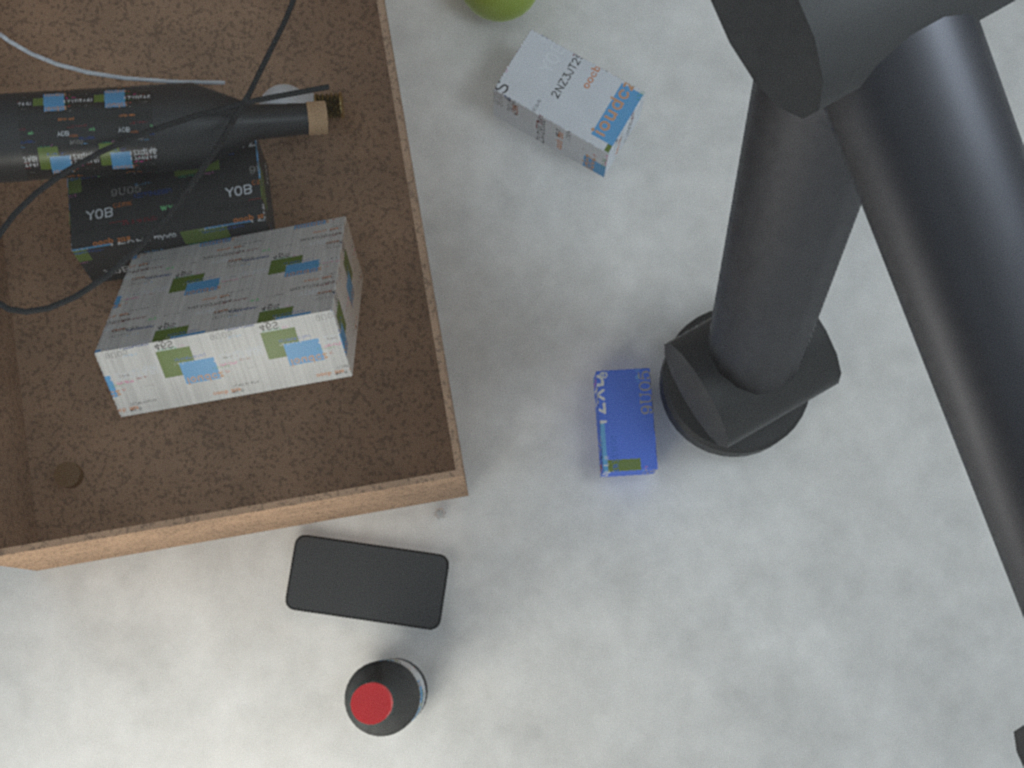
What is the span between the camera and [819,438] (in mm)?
1327

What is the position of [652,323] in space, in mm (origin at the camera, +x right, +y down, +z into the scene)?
(133, -57, 1345)

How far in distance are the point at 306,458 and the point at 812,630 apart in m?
0.489

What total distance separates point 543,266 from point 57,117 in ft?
1.491

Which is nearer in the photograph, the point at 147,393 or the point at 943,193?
the point at 943,193

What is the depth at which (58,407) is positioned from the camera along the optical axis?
1.326m

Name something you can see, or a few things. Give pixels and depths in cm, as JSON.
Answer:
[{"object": "phone", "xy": [367, 582], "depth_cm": 129.4}, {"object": "box", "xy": [625, 422], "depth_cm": 128.5}]

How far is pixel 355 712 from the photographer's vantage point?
1056 mm

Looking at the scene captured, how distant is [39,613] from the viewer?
51.01 inches

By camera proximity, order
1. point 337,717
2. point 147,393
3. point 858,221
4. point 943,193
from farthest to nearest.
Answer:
point 858,221 > point 337,717 > point 147,393 > point 943,193

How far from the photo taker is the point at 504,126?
54.26 inches

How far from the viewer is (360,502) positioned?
3.974ft

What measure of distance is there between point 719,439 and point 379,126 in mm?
451

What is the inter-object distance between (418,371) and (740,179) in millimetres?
526

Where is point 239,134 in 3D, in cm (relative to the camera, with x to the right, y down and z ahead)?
(-24.0, -22.0, 125.6)

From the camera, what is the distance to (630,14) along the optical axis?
1399mm

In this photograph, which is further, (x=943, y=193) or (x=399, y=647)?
(x=399, y=647)

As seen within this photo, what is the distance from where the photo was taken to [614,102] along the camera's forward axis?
131.1 centimetres
